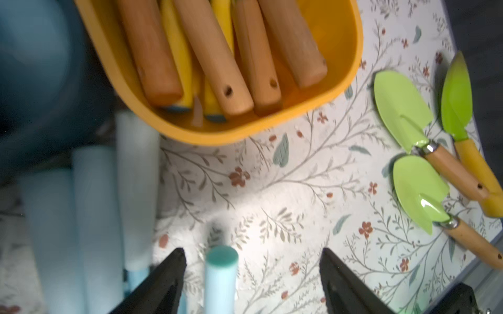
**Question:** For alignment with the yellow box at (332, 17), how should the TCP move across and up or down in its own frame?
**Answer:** 61 mm right and 115 mm up.

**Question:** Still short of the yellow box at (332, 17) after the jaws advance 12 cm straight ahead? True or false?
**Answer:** False.

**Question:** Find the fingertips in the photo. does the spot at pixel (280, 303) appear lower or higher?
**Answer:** Lower.

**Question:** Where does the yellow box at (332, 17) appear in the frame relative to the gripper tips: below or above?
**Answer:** Above.

